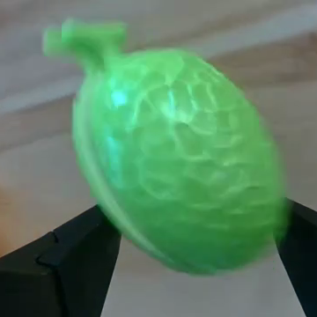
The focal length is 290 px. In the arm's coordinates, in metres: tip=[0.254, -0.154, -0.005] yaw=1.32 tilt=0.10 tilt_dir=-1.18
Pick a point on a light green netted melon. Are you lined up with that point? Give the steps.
Light green netted melon: pixel (180, 164)
Going straight down, the gripper lands at: (202, 210)
Error right in the picture ≈ -0.007 m
Error up in the picture ≈ 0.031 m
Picture right, in the arm's axes = (cos(yaw), sin(yaw)) = (cos(1.32), sin(1.32)) = (0.248, 0.969)
Picture up, in the arm's axes = (-sin(yaw), cos(yaw)) = (-0.969, 0.248)
Move = error right × picture right + error up × picture up = -0.007 × (0.248, 0.969) + 0.031 × (-0.969, 0.248) = (-0.032, 0.001) m
New position = tip + move = (0.254, -0.154) + (-0.032, 0.001) = (0.222, -0.153) m
Distance to move = √((-0.032)² + 0.001²) = 0.032 m
Lined up (within 0.02 m)? 0.032 ≥ 0.02, so no
